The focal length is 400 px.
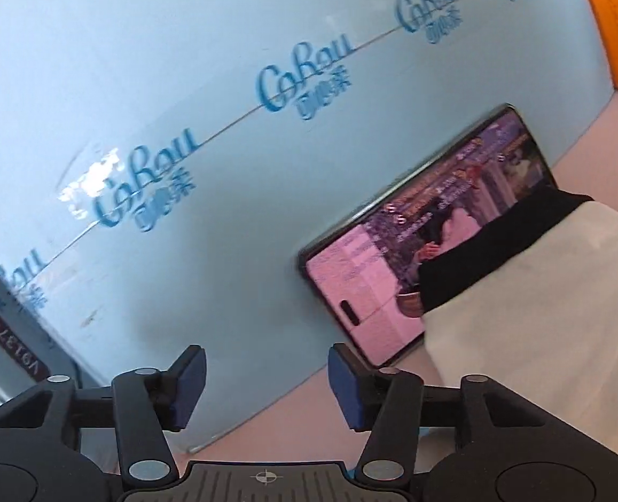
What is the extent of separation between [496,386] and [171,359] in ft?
0.544

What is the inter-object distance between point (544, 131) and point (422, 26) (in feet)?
0.451

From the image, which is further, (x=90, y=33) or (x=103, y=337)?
(x=103, y=337)

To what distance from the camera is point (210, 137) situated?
0.180 m

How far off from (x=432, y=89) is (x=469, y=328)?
13.7 centimetres

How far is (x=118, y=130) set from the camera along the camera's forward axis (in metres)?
0.163

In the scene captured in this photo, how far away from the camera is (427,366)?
19.0 centimetres

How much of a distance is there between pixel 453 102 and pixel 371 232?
101 millimetres

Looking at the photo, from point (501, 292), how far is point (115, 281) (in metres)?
0.197

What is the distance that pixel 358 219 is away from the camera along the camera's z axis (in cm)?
20.7

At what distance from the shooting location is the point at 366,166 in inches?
8.39

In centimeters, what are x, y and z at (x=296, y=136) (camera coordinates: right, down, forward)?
(-0.6, -5.8, 19.5)

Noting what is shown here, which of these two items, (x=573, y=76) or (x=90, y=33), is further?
(x=573, y=76)

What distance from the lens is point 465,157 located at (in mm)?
219

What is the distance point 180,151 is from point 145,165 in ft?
0.058

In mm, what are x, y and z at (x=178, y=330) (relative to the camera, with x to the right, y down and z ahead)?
(-68, 42, 198)

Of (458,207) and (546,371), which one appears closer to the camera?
(546,371)

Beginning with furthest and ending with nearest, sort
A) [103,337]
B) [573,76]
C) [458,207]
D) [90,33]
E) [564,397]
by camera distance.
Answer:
[573,76] > [458,207] > [103,337] > [90,33] > [564,397]

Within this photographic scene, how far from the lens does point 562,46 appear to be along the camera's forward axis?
25.9 cm

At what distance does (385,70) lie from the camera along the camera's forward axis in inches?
8.04

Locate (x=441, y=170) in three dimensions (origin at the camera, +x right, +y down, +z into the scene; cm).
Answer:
(7.6, -4.6, 21.6)

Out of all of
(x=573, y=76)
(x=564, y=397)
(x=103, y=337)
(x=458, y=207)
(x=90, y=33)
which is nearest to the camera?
(x=564, y=397)

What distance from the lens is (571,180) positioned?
0.235 meters
